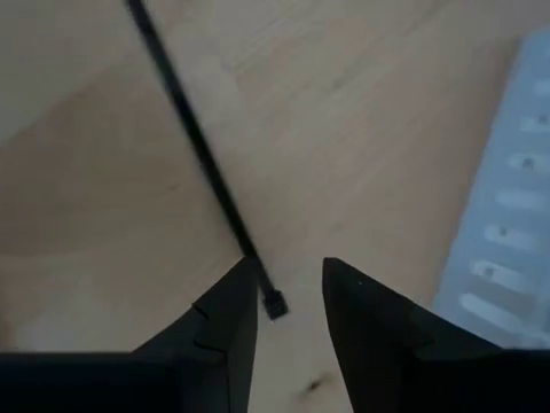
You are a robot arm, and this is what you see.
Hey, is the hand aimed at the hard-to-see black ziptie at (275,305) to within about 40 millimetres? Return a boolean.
true
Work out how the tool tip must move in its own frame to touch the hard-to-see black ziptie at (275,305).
4 millimetres to the left; 23 millimetres down; 18 millimetres forward
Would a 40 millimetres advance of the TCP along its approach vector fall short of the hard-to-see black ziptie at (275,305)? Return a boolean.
false
